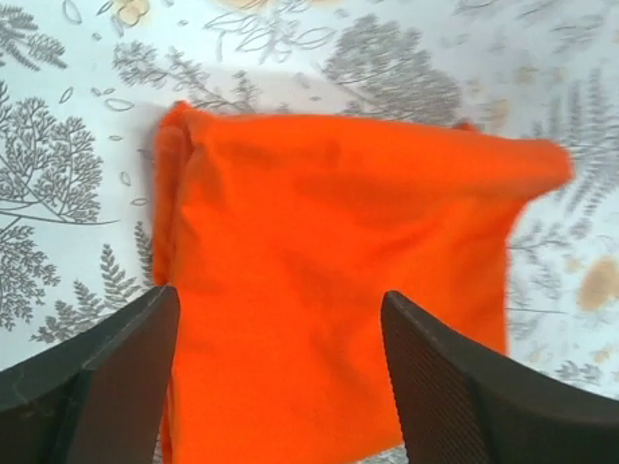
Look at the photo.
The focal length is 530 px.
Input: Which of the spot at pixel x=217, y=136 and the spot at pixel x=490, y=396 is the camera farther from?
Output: spot at pixel x=217, y=136
